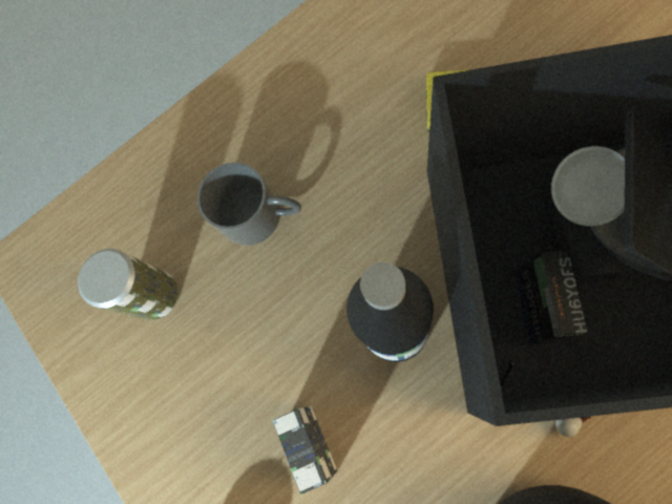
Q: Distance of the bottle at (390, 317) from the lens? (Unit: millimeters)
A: around 411 mm
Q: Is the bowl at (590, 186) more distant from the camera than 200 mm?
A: yes
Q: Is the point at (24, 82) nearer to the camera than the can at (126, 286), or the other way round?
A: the can at (126, 286)
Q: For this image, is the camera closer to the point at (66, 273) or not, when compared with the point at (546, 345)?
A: no
